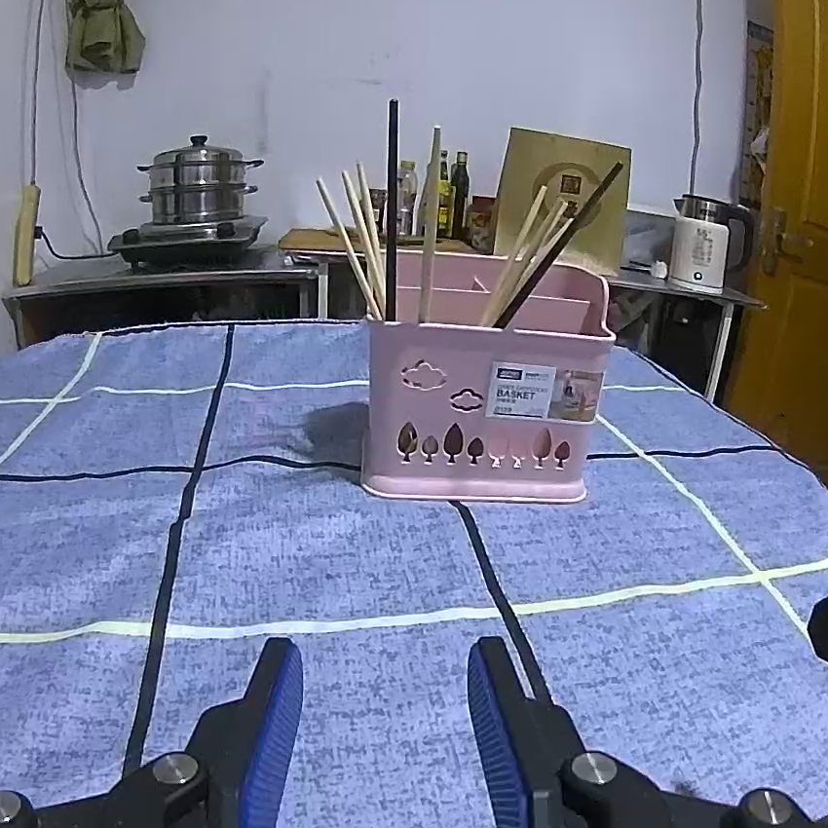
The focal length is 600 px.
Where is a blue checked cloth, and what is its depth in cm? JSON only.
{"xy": [80, 563], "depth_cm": 28.5}
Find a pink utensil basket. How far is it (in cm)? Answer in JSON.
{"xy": [474, 413], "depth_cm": 34.8}
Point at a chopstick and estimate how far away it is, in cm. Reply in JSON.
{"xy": [550, 255], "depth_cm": 28.6}
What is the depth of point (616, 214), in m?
1.166
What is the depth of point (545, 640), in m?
0.264
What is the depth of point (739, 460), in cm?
43.8
